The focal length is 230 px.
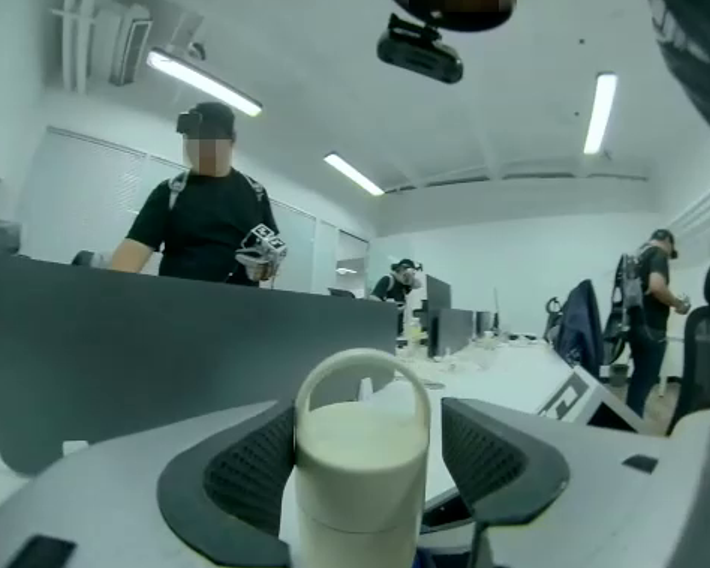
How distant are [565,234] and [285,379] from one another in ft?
13.109

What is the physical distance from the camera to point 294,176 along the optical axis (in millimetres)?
2996

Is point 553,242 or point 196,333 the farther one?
point 553,242

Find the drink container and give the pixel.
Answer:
[355, 528]

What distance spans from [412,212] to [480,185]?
133.1 cm

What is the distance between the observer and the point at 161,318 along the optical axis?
225 mm

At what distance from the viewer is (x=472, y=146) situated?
2.825 m

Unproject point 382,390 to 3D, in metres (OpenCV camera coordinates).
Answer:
(0.075, 0.295, 0.580)

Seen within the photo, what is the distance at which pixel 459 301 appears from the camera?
342.1 cm

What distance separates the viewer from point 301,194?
312.1 centimetres

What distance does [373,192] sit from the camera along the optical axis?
330.2 centimetres

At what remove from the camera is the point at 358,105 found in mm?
2418

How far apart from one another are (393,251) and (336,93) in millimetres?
2786

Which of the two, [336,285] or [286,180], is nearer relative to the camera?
[286,180]

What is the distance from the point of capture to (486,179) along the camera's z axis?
11.237 ft

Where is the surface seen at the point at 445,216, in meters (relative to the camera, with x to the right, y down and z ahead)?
(1.605, -1.220, 3.761)

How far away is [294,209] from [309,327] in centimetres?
296.6

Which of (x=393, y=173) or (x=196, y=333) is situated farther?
(x=393, y=173)
